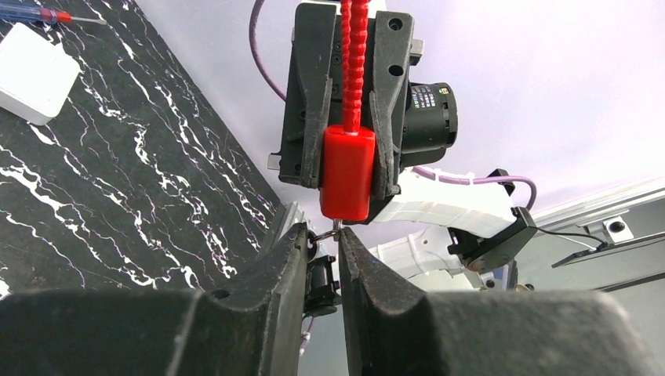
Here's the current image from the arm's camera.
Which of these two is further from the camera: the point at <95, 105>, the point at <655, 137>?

point at <655, 137>

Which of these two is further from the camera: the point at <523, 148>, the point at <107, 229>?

point at <523, 148>

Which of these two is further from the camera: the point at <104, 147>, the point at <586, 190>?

point at <586, 190>

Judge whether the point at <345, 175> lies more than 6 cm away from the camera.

Yep

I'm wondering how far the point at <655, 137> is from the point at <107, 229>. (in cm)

96.4

